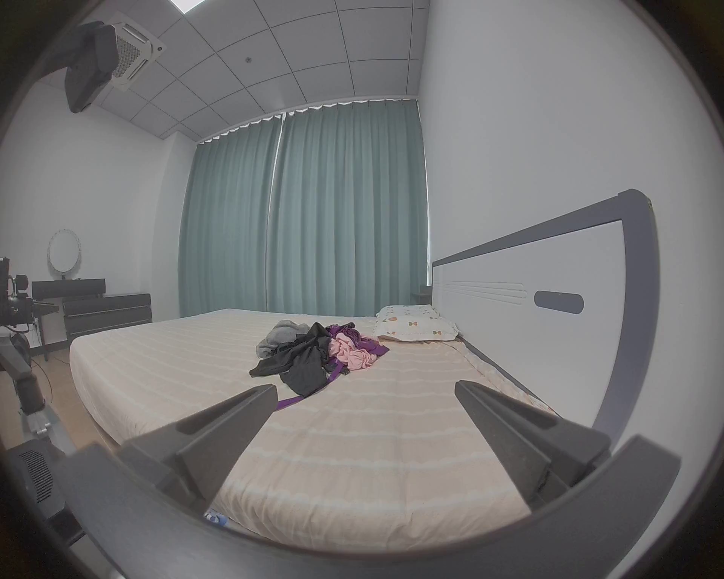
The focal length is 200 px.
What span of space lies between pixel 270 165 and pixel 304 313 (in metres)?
1.786

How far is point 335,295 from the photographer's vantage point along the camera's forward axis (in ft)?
6.456

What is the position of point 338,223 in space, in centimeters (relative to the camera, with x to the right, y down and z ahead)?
(-24.1, -67.5, 191.5)

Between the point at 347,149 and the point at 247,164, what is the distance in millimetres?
1299

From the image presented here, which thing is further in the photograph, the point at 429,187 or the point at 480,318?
the point at 429,187

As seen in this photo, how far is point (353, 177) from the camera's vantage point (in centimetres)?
186.5

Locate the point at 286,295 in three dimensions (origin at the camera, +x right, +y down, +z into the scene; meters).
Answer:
(-0.808, 0.059, 2.023)

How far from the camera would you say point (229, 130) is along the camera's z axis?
1995mm

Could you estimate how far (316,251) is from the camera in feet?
6.430

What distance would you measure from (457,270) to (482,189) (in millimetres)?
439

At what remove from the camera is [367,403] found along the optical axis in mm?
446

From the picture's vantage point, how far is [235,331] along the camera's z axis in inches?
39.91

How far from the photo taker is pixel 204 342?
0.777 metres

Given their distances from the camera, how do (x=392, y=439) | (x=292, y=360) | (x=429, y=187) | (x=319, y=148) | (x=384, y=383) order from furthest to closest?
(x=319, y=148) > (x=429, y=187) > (x=292, y=360) > (x=384, y=383) > (x=392, y=439)

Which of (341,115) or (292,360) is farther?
(341,115)

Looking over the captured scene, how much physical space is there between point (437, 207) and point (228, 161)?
2.712m

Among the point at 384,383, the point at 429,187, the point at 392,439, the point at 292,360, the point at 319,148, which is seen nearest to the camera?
the point at 392,439

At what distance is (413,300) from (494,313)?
134.1 centimetres

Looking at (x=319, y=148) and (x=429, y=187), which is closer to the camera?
(x=429, y=187)

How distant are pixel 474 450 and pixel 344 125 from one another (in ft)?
8.952

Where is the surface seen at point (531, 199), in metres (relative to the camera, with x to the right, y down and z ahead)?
(0.457, -0.242, 0.389)

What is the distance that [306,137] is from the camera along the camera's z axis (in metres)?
1.889

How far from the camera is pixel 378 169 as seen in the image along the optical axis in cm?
183.5
